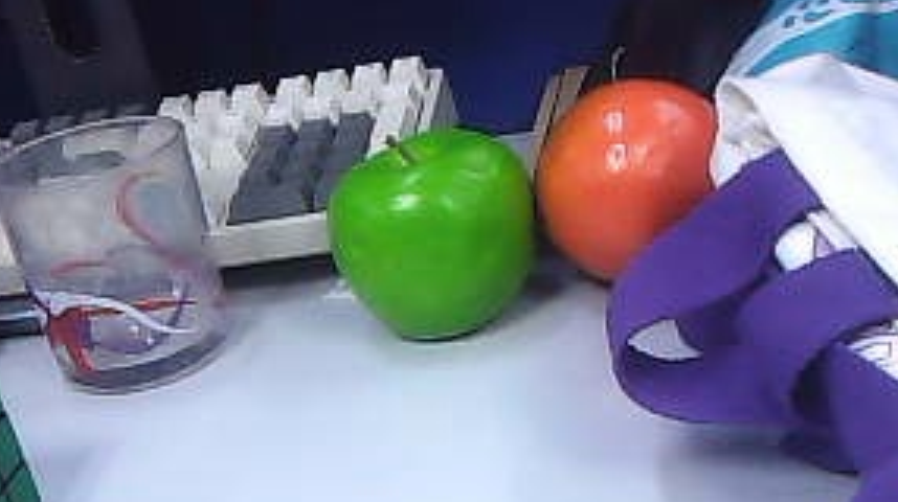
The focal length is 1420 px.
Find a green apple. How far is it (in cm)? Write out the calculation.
Position in the image: (434, 218)
Endpoints: (431, 130), (431, 337)
Size in the image = 337 - 130 = 207 px
Actual size ≈ 7.7 cm
Depth = focal length * actual size / size in the image = 1420 * 7.7 / 207 = 52.8 cm
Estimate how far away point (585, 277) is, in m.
0.570
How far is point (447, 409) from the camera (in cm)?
49.8
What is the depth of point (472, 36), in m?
0.720
